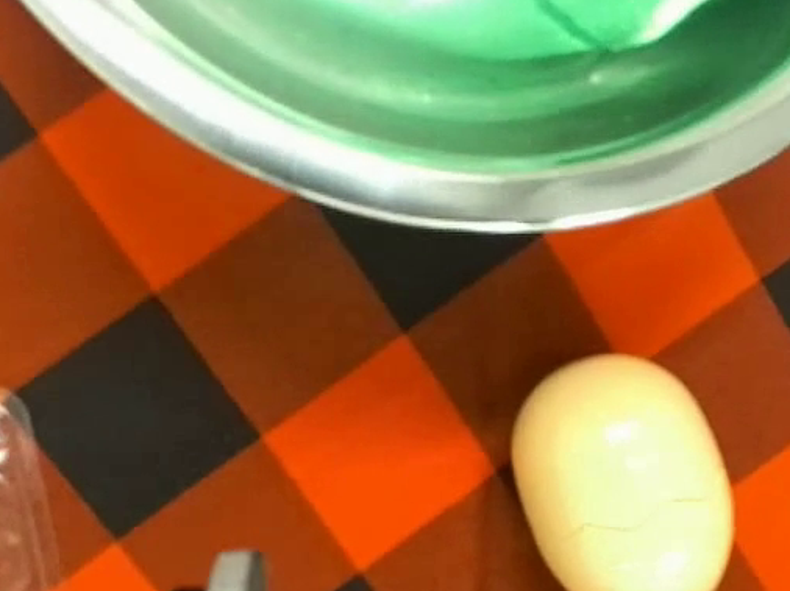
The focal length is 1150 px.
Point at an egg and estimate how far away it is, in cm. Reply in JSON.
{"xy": [623, 493], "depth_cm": 23.6}
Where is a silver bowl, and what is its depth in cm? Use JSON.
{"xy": [453, 201], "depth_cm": 18.9}
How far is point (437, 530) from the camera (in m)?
0.273
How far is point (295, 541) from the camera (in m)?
0.267
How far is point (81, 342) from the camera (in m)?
0.251
